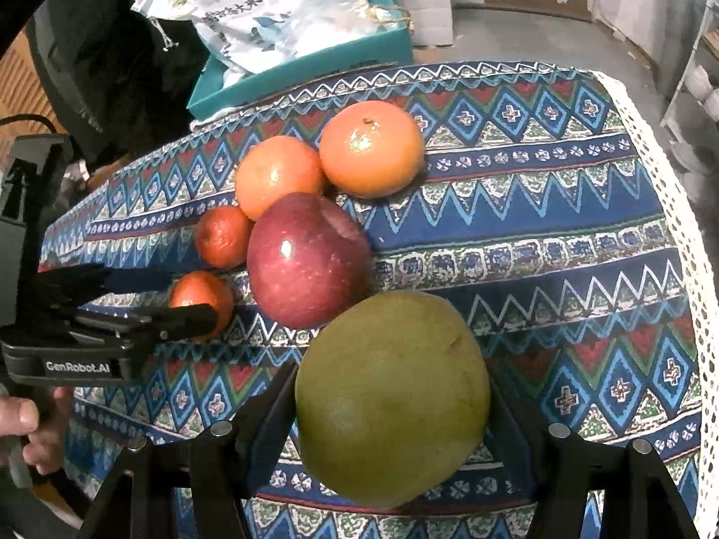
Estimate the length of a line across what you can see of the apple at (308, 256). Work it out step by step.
Actual span ≈ 6.6 cm
Opposite edges: (252, 294), (357, 224)
Span in the image = sqrt((357 - 252)^2 + (294 - 224)^2) = 126 px
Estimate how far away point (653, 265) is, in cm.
13.7
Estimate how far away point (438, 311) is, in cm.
10.0
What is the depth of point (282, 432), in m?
0.09
